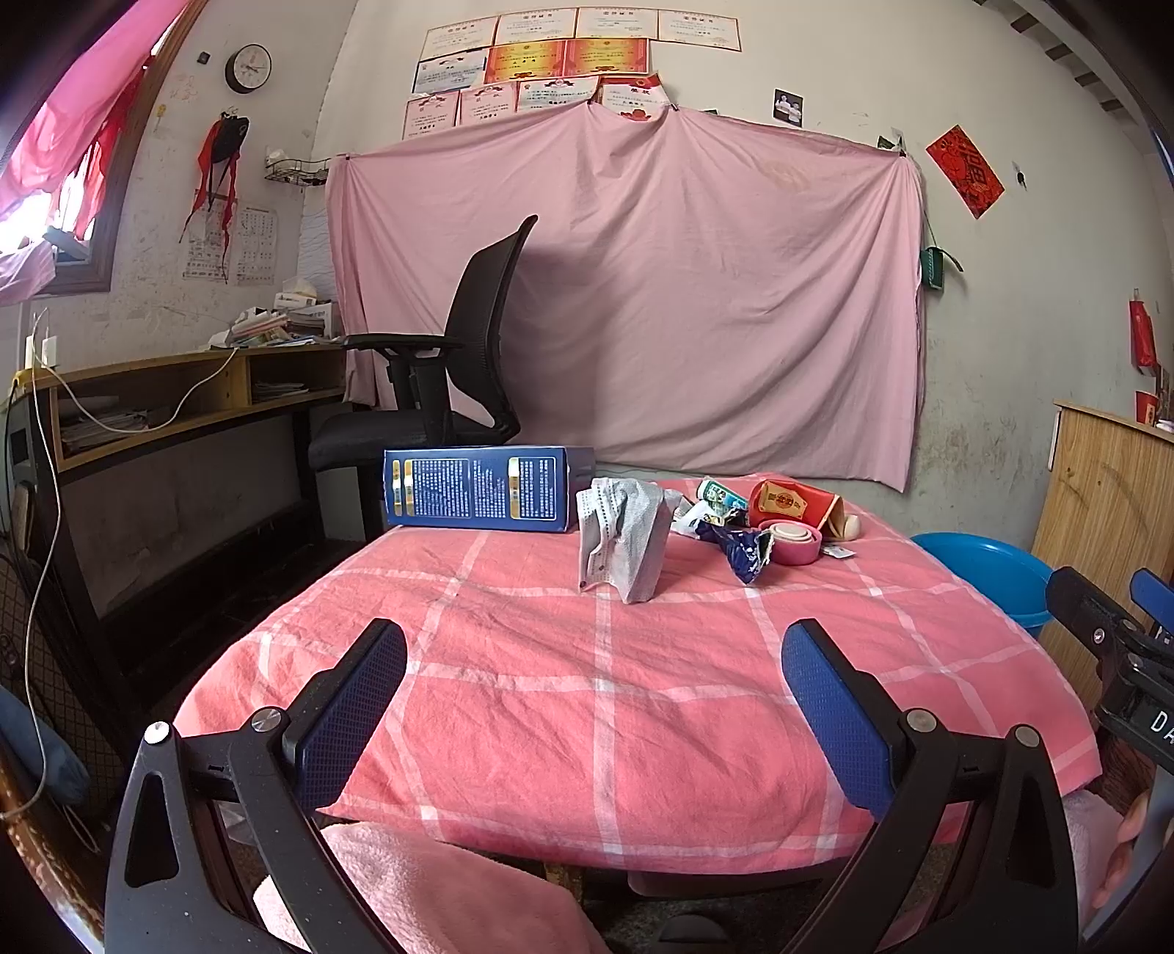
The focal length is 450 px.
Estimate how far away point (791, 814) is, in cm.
15.0
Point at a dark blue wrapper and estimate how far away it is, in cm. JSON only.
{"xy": [738, 547], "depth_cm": 33.0}
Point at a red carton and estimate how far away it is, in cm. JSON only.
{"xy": [789, 503], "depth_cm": 38.6}
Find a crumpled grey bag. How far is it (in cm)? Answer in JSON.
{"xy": [624, 536], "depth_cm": 28.6}
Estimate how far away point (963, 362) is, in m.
1.146
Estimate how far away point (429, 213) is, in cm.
113.9
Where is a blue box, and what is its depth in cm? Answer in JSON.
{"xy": [481, 489], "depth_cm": 40.6}
